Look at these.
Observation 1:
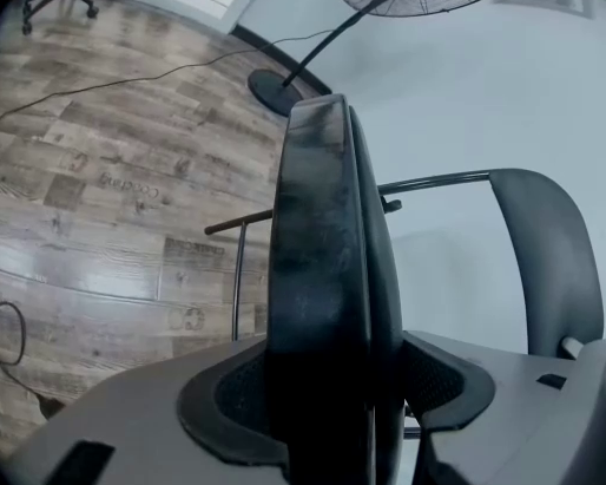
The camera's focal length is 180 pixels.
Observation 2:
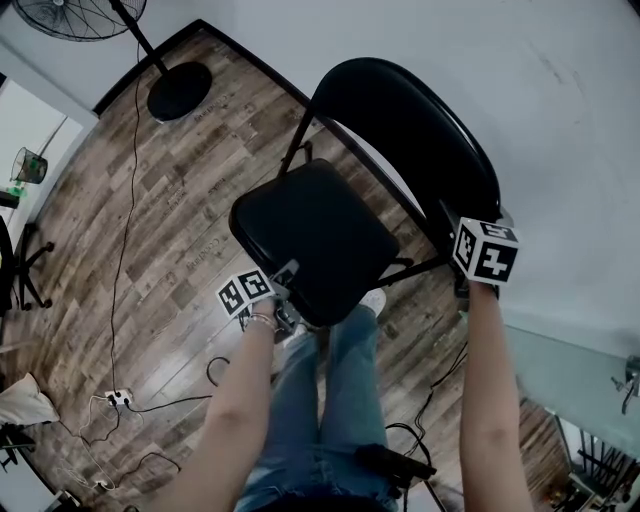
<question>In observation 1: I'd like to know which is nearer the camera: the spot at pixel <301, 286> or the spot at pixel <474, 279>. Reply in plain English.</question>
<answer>Pretty sure it's the spot at pixel <301, 286>.</answer>
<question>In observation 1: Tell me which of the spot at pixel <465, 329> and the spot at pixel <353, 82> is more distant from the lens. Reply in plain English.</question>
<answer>Probably the spot at pixel <353, 82>.</answer>
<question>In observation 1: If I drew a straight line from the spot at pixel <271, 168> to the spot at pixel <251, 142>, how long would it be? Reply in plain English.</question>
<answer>15.4 cm or so.</answer>
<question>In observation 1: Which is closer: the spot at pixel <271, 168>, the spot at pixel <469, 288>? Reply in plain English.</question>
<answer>That's the spot at pixel <469, 288>.</answer>
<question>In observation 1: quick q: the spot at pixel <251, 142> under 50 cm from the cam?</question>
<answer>no</answer>
